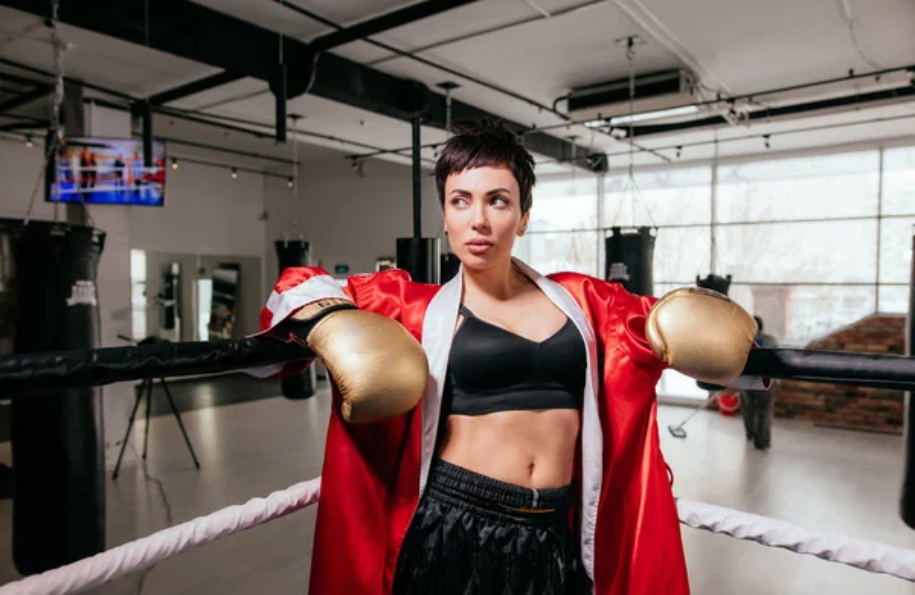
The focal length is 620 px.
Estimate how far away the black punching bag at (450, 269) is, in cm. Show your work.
Opposite edges: (447, 252), (447, 282)
Physical size ≈ 27.9 cm
Apparent size = 282 - 252 = 30 px
Depth = focal length * physical size / apparent size = 620 * 27.9 / 30 = 576.6 cm
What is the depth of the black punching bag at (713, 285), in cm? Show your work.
Opposite edges: (696, 276), (730, 285)
Physical size ≈ 32.5 cm
Apparent size = sqrt((730 - 696)^2 + (285 - 276)^2) = 35 px
Depth = focal length * physical size / apparent size = 620 * 32.5 / 35 = 575.7 cm
